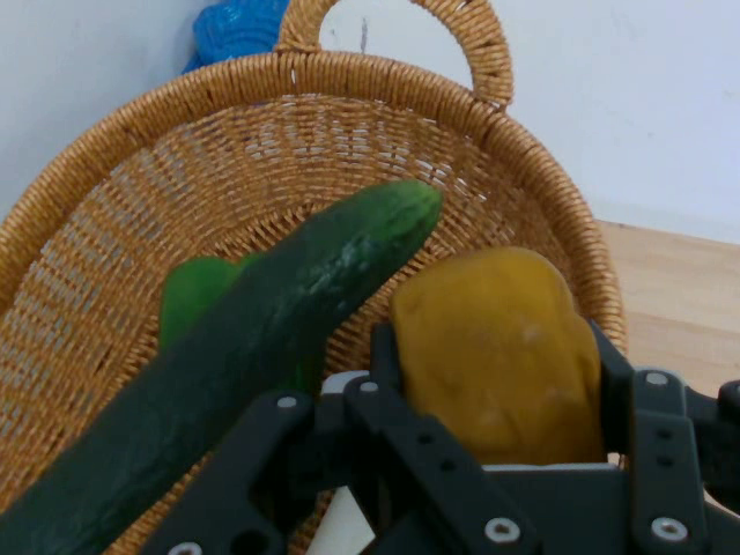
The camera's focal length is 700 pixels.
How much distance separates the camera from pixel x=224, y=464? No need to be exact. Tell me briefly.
Close to 12 cm.
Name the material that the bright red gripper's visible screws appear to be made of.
The gripper is black, not red; its screws look like metal.
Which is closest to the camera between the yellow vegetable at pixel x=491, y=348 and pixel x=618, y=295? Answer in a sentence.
Pretty sure it's the yellow vegetable at pixel x=491, y=348.
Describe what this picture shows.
A black robotic gripper holds a yellow-orange vegetable over a brown woven basket that contains a dark green cucumber and another green item, with a blue object behind the basket.
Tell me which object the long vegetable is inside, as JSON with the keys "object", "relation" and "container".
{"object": "cucumber", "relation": "in", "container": "woven basket"}
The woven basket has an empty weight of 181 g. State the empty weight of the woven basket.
181 g
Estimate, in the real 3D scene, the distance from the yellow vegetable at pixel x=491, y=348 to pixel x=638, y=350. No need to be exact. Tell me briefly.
~19 cm
